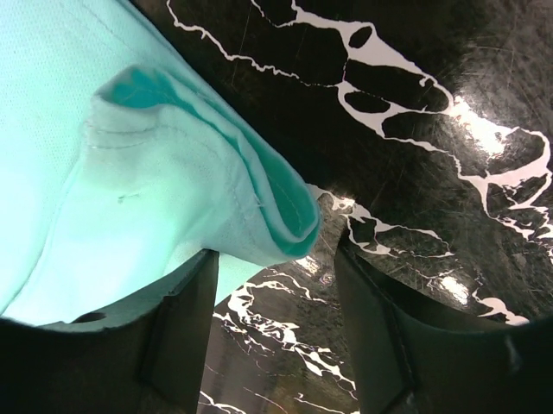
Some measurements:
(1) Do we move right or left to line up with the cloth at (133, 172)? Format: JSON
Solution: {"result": "left"}
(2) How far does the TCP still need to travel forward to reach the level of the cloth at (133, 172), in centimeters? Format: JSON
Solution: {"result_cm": 2.2}
